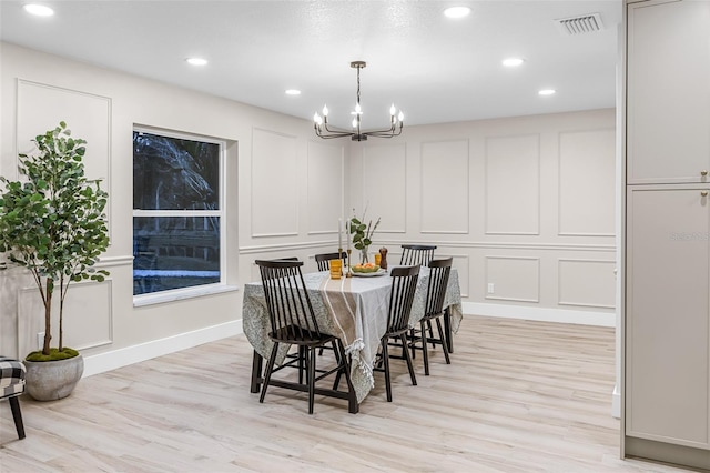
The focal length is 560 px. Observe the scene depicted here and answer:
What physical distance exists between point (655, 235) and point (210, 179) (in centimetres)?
431

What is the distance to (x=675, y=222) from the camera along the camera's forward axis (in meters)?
2.68

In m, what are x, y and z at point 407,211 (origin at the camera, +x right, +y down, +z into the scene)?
(0.71, -0.33, 7.46)

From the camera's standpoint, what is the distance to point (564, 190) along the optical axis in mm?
6477

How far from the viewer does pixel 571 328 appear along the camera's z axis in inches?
243

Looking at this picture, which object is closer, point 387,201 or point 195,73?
point 195,73

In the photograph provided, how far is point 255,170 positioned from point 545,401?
3749 mm

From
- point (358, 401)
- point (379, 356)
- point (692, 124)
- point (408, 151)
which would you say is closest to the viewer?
point (692, 124)

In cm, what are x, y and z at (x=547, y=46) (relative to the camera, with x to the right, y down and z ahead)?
(133, -132, 386)

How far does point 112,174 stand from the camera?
14.8ft

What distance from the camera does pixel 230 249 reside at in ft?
19.1

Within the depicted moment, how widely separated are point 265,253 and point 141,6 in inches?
133

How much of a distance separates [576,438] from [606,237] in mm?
3722

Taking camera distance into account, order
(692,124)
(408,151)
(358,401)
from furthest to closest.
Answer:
(408,151), (358,401), (692,124)

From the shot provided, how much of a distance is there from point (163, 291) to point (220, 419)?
2.24m

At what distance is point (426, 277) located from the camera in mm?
4527

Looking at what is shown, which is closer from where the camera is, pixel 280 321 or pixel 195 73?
pixel 280 321

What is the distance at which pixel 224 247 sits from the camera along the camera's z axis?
587 cm

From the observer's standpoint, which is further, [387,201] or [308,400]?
[387,201]

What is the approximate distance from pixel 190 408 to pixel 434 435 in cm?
158

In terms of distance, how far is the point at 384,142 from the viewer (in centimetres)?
759

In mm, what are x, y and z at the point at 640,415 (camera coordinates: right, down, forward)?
(1421, 891, 2768)

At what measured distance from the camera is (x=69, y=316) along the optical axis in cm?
420
